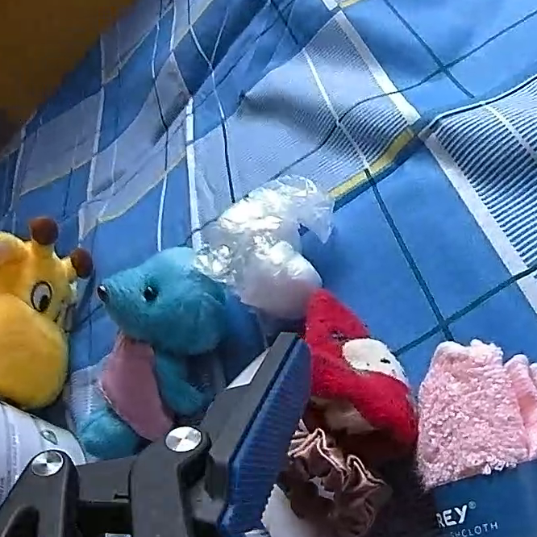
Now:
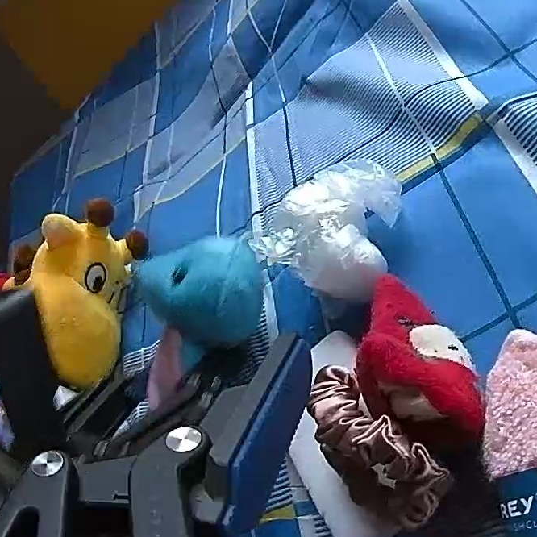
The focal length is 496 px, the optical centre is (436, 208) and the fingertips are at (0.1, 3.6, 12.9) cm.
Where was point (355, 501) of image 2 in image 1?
[297, 515]
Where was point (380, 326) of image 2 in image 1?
[313, 340]
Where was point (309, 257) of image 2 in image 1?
[244, 274]
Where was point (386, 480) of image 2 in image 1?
[325, 493]
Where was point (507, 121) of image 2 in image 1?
[439, 135]
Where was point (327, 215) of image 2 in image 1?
[261, 232]
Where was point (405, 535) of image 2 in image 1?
out of view
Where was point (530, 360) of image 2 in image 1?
[458, 372]
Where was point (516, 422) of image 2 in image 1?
[447, 433]
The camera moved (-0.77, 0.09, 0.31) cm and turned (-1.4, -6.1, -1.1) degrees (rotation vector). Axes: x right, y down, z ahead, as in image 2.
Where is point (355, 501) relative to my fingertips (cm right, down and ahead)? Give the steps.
Match in image 1: (297, 515)
Lens distortion: too large to triangulate
Depth by eye ≈ 17.0 cm
Right of the camera ≈ -3.2 cm
Down from the camera ≈ 11.6 cm
From the fingertips = (right, down, depth) − fingertips = (-3.2, 11.6, 17.0) − (0.1, 3.6, 12.9) = (-3.3, 8.0, 4.1) cm
Between the fingers? no
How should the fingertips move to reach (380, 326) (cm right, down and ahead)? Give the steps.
Match in image 1: (313, 340)
Lens distortion: too large to triangulate
Depth by eye ≈ 19.7 cm
Right of the camera = (x − centre x) × depth ÷ focal length = (380 − 436) × 19.7 ÷ 496 = -2.2 cm
Down from the camera = (y − centre y) × depth ÷ focal length = (326 − 208) × 19.7 ÷ 496 = 4.7 cm
From the fingertips = (right, down, depth) − fingertips = (-2.2, 4.7, 19.7) − (0.1, 3.6, 12.9) = (-2.3, 1.1, 6.8) cm
Between the fingers? no
